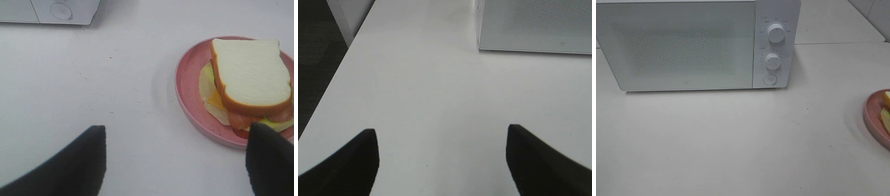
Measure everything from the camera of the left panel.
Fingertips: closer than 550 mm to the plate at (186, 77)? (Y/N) Y
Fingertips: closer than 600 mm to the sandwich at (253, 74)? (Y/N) Y
